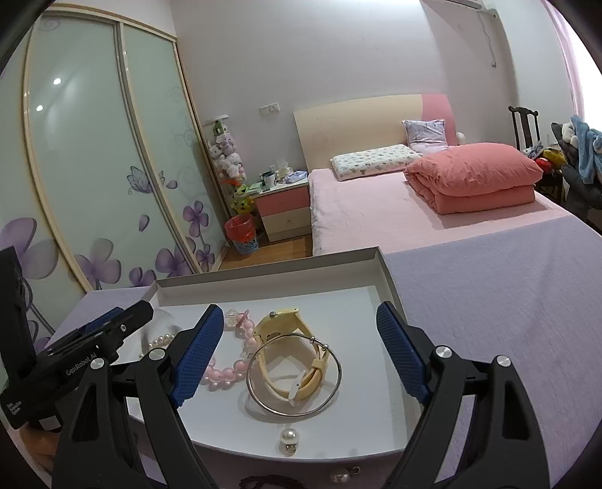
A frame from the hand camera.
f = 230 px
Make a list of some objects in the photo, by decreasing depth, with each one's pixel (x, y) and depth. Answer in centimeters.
1. pink nightstand: [283, 209], 186.6 cm
2. red trash can: [240, 228], 184.0 cm
3. pillow: [424, 138], 162.1 cm
4. pillow: [395, 158], 148.7 cm
5. pillow: [480, 168], 75.6 cm
6. white box: [338, 296], 24.4 cm
7. white pearl bracelet: [164, 340], 23.0 cm
8. yellow wristwatch: [278, 322], 18.8 cm
9. pink bead bracelet: [215, 378], 17.8 cm
10. pearl earring: [289, 437], 11.7 cm

